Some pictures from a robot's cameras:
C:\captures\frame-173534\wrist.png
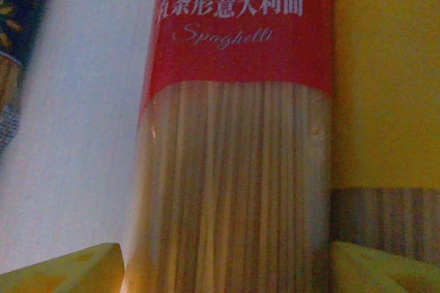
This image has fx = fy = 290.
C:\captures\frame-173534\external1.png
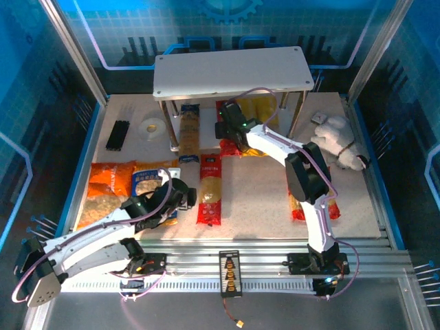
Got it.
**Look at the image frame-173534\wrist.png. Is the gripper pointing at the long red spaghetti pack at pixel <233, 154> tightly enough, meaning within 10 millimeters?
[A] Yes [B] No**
[B] No

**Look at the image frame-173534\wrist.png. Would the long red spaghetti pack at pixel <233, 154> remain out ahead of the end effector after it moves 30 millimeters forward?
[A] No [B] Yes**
[A] No

